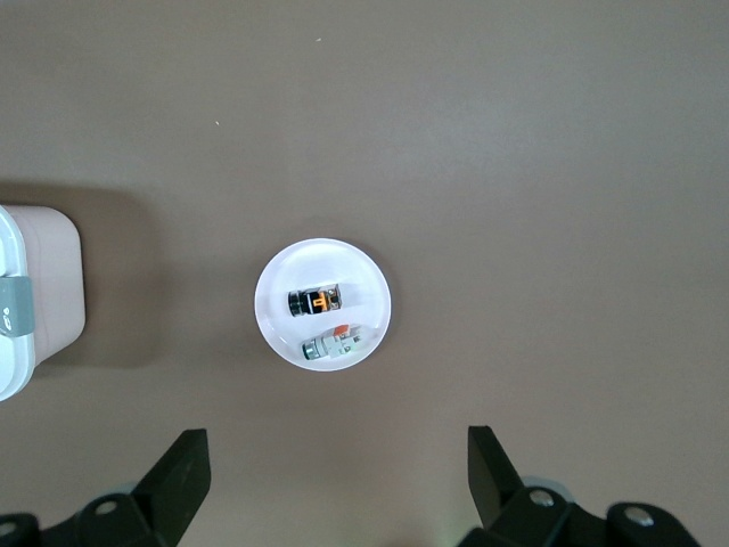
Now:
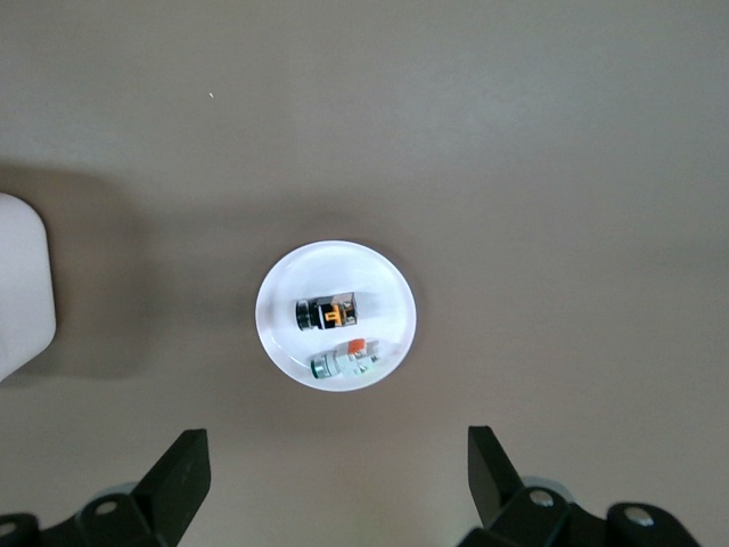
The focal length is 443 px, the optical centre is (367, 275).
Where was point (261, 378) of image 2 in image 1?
[260, 363]
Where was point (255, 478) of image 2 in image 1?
[256, 456]
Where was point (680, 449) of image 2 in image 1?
[634, 419]
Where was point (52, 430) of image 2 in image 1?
[78, 416]
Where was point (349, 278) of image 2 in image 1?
[333, 271]
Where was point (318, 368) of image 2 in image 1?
[308, 350]
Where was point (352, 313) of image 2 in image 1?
[336, 300]
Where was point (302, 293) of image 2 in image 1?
[294, 285]
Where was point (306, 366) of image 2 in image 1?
[299, 349]
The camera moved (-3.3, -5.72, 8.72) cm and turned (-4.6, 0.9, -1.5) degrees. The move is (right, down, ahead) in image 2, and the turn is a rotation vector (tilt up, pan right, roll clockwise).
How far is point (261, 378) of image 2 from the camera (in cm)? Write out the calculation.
Same point in image 1: (260, 363)
Lens distortion: small
Corrected for the turn = (260, 363) rotated by (4.6, -0.9, 1.5) degrees = (252, 324)
Disparity in y = 324 - 378 = -54 px
Pixels from centre = 324 - 275 = 49 px
Depth = (focal length × move down - pixels from centre × move ahead) / disparity = (443 × (-5.72) - 49 × 8.72) / (-54) = (-2533.96 - 427.28) / (-54) = -2961.24 / (-54) = 54.8 cm
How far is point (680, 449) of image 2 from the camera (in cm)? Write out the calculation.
Same point in image 1: (634, 419)
Lens distortion: small
Corrected for the turn = (634, 419) rotated by (4.6, -0.9, 1.5) degrees = (615, 386)
Disparity in x = 615 - 680 = -65 px
Pixels from centre = 615 - 367 = 248 px
Depth = (focal length × move right - pixels from centre × move ahead) / disparity = (443 × (-3.3) - 248 × 8.72) / (-65) = (-1461.9 - 2162.56) / (-65) = -3624.46 / (-65) = 55.8 cm
